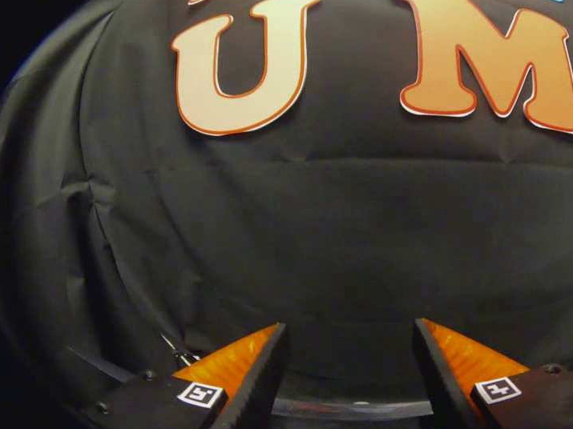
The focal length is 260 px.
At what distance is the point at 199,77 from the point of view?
403 millimetres

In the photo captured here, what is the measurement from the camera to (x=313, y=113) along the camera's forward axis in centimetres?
36.2

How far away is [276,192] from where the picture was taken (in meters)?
0.431

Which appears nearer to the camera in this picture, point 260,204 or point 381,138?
point 381,138

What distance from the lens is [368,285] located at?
0.445 m

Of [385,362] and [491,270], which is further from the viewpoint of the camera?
[385,362]

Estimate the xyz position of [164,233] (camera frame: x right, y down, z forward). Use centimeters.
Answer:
(-30.2, 4.9, 57.7)

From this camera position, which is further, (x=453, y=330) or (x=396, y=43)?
(x=453, y=330)

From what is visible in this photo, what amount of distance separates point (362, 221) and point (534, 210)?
1.063 feet

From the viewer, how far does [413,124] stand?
32.1 cm

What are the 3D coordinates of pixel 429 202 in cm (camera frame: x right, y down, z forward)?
(22.0, -2.2, 35.6)

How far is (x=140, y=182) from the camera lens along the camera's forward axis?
1.763 ft

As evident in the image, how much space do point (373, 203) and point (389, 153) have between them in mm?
94

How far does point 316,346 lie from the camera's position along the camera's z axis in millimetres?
555

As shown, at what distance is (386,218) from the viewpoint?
388mm

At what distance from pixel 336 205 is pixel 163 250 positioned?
17.84 inches

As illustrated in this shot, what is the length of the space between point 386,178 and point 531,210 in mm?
283

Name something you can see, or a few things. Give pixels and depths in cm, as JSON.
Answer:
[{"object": "black cloth wall", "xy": [345, 215], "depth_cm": 40.8}]
